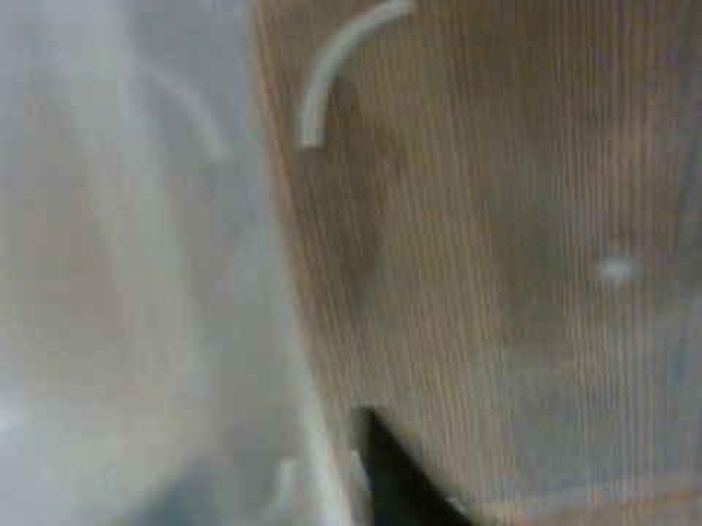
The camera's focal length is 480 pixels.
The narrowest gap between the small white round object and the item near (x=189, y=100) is 10.4 centimetres.
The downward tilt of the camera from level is 71 deg.
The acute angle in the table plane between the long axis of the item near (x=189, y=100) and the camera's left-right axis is 54 deg.
